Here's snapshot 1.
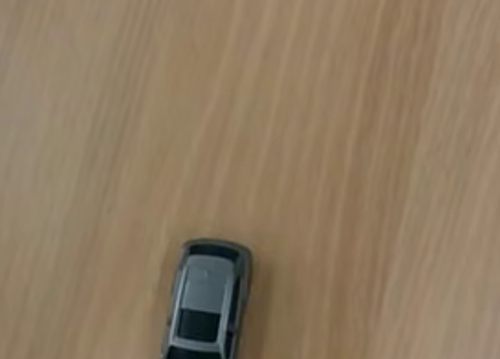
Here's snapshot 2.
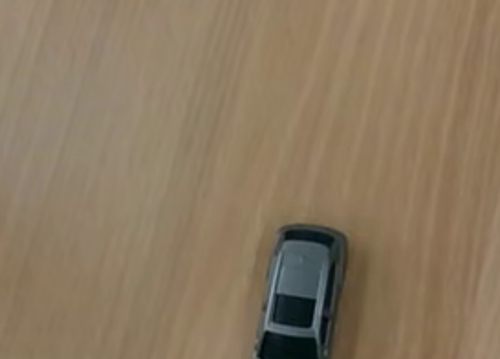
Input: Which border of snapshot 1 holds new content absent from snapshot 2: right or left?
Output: right
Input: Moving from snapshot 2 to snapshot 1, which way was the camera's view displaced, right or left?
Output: right
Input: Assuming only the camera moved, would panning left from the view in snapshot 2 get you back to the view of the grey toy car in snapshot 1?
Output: no
